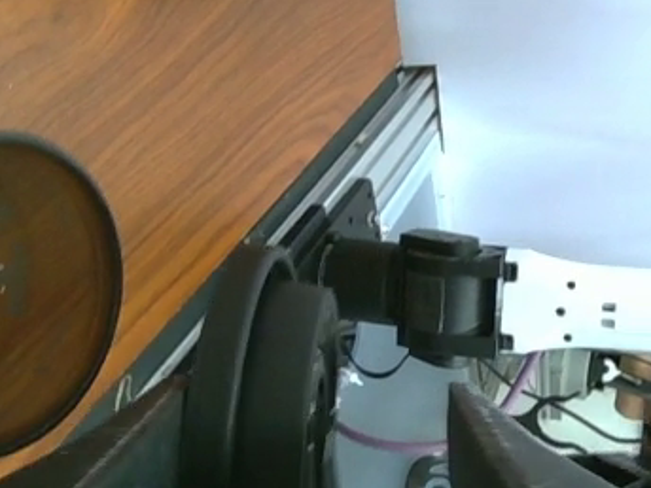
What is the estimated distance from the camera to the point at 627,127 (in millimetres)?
711

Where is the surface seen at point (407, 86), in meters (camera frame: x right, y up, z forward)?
(0.083, 0.158, 0.743)

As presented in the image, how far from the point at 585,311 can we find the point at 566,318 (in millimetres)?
13

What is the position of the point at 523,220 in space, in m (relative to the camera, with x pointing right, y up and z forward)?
(0.221, 0.026, 0.816)

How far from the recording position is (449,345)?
48.6cm

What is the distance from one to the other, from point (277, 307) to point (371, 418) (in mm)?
559

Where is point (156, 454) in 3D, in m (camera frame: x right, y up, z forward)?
(-0.027, -0.033, 0.117)

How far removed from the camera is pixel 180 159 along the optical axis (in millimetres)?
416

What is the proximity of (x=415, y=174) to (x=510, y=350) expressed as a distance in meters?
0.302

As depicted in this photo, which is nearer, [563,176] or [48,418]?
[48,418]

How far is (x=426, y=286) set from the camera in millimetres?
488

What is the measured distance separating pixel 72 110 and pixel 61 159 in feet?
0.452

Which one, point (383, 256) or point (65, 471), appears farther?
point (383, 256)

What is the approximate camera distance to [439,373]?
0.871 m

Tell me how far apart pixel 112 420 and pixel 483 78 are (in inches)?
27.28

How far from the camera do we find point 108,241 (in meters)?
0.237

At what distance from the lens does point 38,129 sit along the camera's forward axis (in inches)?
12.83

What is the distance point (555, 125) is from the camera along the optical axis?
74.2 cm

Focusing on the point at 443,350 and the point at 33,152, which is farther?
the point at 443,350

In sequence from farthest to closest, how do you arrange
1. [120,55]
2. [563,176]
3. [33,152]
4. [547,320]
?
[563,176] > [547,320] > [120,55] > [33,152]

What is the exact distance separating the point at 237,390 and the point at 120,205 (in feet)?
0.845

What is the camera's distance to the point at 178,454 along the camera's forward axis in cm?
13.2

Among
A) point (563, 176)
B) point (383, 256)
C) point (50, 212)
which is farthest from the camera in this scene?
point (563, 176)
